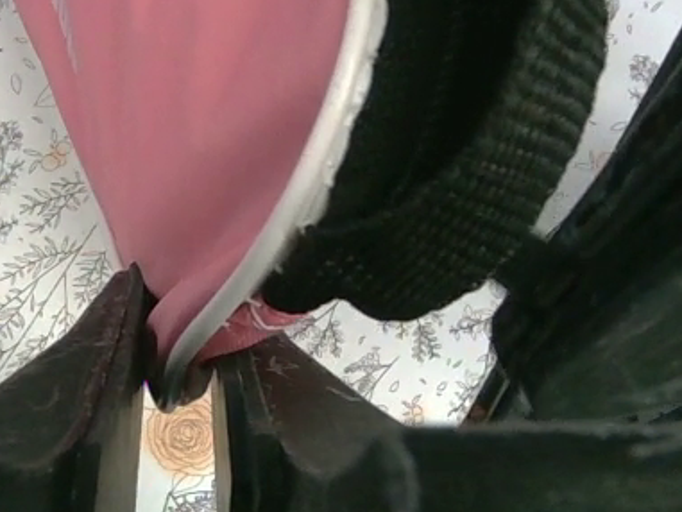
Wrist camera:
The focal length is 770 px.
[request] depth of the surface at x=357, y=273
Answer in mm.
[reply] 89 mm.
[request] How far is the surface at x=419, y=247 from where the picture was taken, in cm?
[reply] 8.6 cm.
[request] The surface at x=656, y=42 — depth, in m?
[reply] 0.471 m.
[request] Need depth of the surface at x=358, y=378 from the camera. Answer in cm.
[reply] 39.2 cm.
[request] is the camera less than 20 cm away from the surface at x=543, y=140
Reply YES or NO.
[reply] YES.
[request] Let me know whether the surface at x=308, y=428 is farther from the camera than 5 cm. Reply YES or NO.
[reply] YES.
